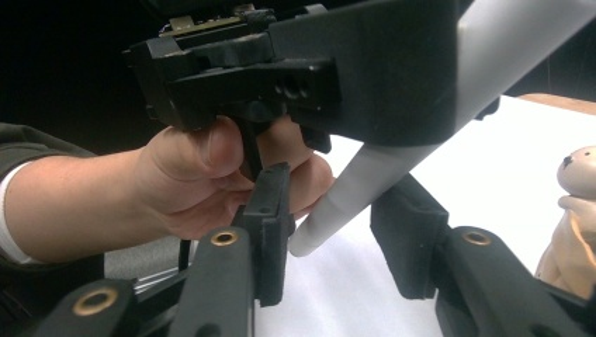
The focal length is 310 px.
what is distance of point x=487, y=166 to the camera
about 31.9 centimetres
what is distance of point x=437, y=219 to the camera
about 8.3 centimetres
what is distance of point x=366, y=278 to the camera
about 21.3 centimetres
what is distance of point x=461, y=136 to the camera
about 39.2 centimetres
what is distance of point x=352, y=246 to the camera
about 24.4 centimetres
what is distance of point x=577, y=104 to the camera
about 47.2 centimetres
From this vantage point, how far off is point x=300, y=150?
about 12.1 centimetres
